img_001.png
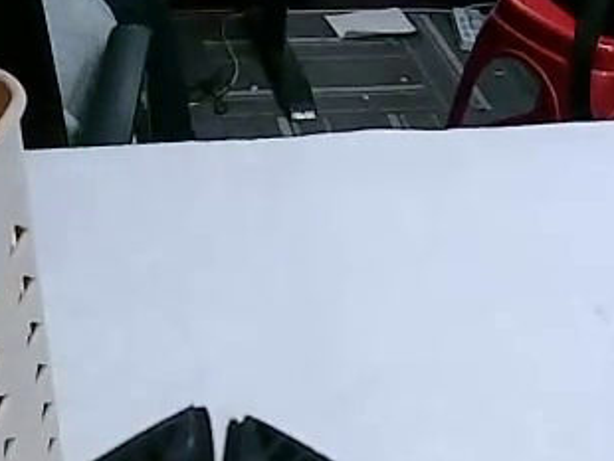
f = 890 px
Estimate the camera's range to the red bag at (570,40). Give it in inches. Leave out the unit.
47.2
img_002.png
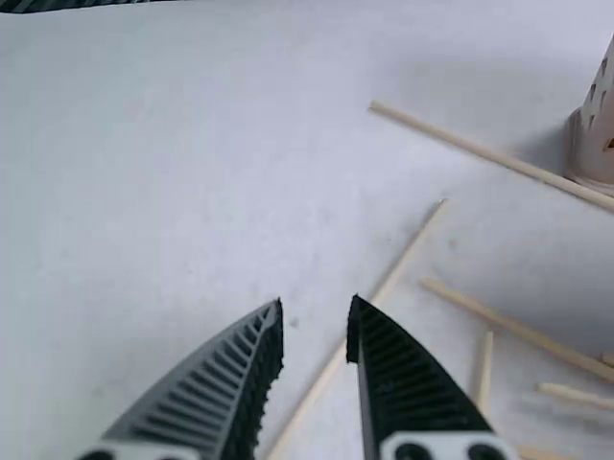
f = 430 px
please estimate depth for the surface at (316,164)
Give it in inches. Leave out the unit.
10.7
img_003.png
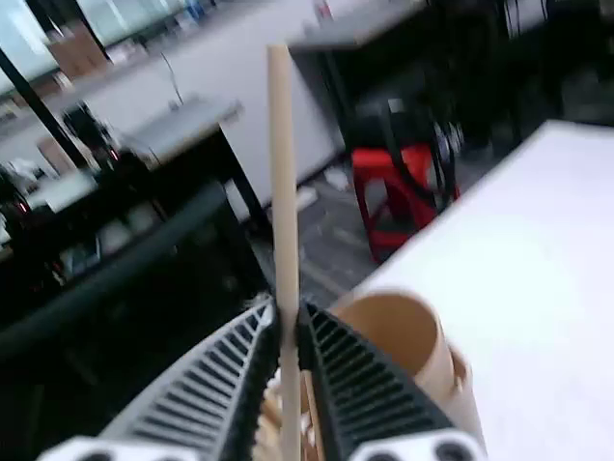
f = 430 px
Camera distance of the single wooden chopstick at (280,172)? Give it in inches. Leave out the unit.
4.6
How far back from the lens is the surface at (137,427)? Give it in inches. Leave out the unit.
3.2
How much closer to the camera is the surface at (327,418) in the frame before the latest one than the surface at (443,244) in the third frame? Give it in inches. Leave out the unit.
14.1
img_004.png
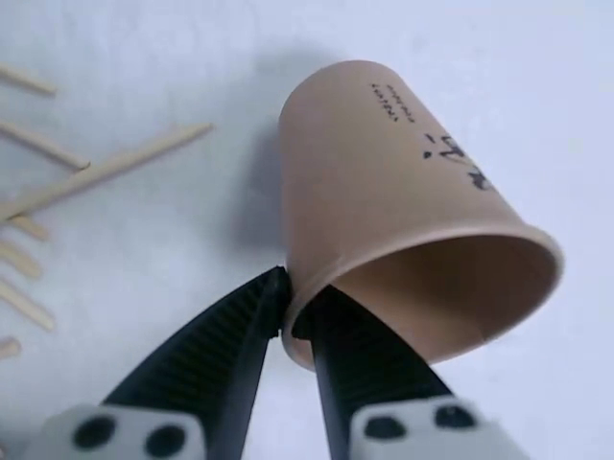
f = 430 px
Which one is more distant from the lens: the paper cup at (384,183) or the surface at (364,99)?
surface at (364,99)
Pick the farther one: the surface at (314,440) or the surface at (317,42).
surface at (314,440)
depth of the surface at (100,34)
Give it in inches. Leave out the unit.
6.6
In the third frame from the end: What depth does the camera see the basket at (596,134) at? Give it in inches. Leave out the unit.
8.5
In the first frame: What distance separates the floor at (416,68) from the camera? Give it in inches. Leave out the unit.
72.6
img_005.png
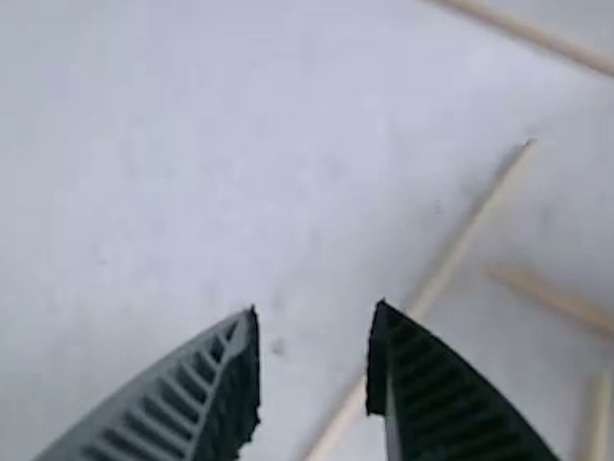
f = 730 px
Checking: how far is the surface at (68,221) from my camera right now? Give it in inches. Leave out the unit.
9.8
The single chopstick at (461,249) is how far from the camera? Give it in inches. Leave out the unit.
8.8
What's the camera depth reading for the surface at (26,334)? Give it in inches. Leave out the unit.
9.0
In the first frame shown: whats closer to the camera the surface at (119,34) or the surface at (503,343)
surface at (503,343)
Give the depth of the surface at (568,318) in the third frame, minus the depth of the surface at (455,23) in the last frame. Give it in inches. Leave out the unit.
5.0
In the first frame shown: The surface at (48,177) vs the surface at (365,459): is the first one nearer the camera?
Nope
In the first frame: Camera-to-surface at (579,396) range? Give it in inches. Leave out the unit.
13.7
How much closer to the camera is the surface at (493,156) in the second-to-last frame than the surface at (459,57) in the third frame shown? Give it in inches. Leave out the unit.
70.7
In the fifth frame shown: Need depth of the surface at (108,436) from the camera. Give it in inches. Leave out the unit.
3.8
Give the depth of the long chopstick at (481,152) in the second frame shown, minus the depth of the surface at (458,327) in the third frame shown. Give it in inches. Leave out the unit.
-7.2
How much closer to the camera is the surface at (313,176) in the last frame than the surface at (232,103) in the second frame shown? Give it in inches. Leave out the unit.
2.9
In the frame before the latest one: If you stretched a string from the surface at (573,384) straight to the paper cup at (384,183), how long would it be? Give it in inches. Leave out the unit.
7.5
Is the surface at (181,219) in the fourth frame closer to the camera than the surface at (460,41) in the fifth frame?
Yep
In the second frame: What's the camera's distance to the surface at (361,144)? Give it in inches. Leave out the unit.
10.9
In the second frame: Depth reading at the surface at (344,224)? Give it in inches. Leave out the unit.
9.6
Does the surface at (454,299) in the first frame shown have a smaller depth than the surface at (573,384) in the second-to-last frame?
Nope
